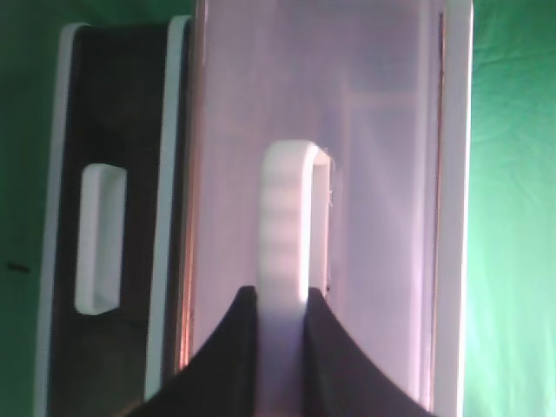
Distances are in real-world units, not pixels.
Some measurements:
[request] distance between the spot at pixel (516, 168) and the spot at pixel (497, 347)? Reply in plain English.
[reply] About 19.6 centimetres apart.
[request] distance between the spot at pixel (162, 317) and the spot at pixel (247, 145)? Reply in plain English.
[reply] About 13.1 centimetres apart.
[request] distance between the spot at pixel (76, 47) and the spot at pixel (109, 274)? Reply in plain English.
[reply] About 17.9 centimetres apart.
